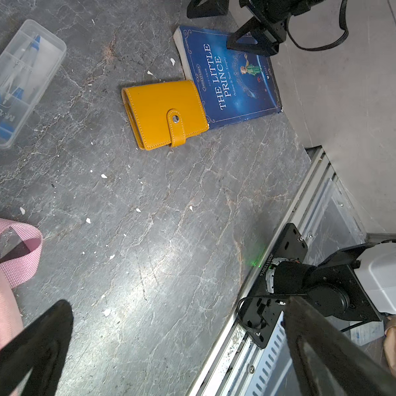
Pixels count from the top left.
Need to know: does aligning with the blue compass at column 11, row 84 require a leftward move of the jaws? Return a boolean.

True

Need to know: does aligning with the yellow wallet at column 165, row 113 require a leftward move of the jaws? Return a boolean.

True

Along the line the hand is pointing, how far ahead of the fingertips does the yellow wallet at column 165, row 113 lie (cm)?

24 centimetres.

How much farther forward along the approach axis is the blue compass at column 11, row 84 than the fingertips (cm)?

17 centimetres.

